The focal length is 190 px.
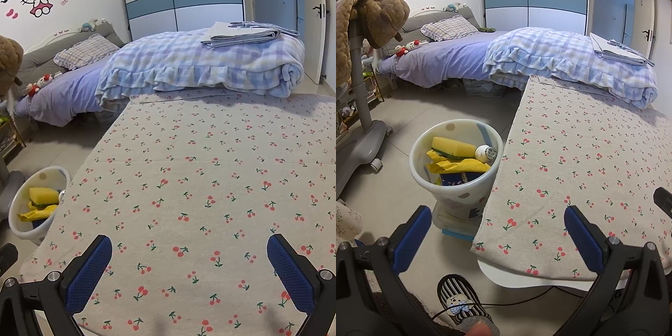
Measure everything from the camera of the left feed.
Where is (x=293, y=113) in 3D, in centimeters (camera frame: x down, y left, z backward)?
(-14.4, -30.5, -37.3)

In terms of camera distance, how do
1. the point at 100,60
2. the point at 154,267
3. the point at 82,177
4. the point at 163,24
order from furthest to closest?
the point at 163,24 → the point at 100,60 → the point at 82,177 → the point at 154,267

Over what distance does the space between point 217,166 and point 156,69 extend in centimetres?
38.3

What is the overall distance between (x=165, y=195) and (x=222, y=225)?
9.1cm

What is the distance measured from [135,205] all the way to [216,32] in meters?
0.51

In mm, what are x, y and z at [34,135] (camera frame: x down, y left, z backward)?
(-343, 1347, -1489)

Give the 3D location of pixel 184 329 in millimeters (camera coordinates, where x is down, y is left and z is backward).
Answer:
(154, -10, -128)

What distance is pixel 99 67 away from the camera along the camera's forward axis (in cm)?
80.9

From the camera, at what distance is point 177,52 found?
469mm

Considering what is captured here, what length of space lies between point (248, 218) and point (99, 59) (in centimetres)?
189.5

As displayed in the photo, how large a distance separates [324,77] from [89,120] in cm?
232.8

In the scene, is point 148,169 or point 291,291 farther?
point 148,169

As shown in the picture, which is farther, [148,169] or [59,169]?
[59,169]

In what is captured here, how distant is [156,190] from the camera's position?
26.9 cm

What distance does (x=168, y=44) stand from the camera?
49.7 cm

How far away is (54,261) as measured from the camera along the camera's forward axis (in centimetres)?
20.4

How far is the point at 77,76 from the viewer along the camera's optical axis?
832 millimetres

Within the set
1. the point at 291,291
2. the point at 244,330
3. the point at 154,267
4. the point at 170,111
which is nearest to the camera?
the point at 291,291

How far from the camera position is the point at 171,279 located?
17.1 centimetres

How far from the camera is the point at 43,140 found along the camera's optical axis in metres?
1.31

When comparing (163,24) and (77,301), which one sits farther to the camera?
(163,24)

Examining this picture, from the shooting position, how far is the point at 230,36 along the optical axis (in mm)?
378

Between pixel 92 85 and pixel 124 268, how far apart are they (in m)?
0.81
